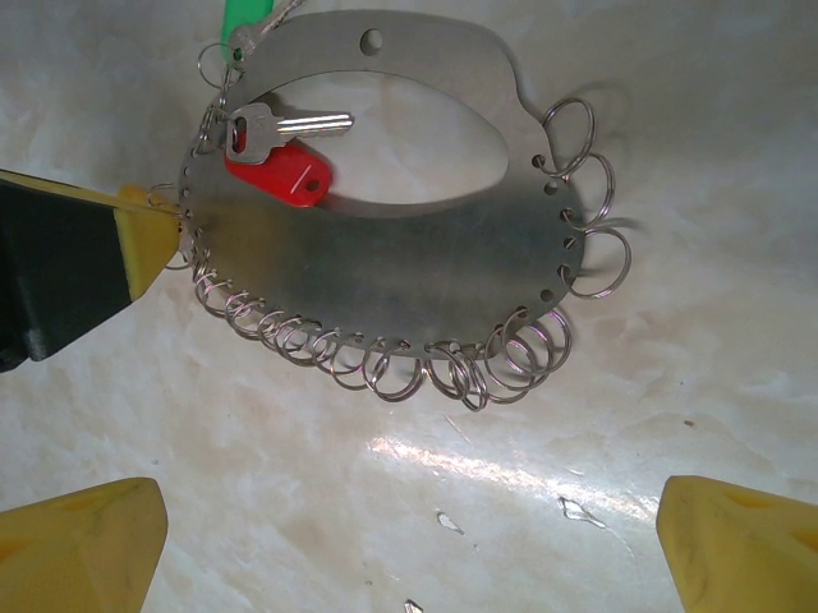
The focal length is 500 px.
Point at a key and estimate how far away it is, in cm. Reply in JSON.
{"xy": [257, 133], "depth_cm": 20.1}
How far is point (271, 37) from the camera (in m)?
0.200
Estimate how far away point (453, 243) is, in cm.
18.0
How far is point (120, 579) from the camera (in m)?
0.081
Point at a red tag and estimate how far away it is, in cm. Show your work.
Location: (294, 175)
Opposite edges: (267, 191), (293, 141)
Size in pixels = √((293 − 267)² + (191 − 141)²) = 56 px
Real size ≈ 2.3 cm
Depth = focal length × real size / size in pixels = 500 × 2.3 / 56 = 20.5 cm
